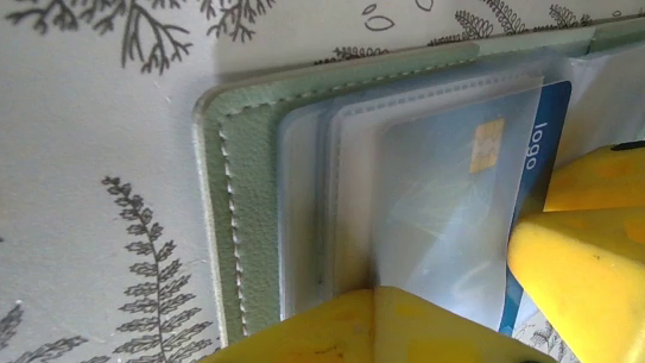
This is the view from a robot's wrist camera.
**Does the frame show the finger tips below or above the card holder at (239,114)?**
Below.

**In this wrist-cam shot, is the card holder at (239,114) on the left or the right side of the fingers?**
Left.

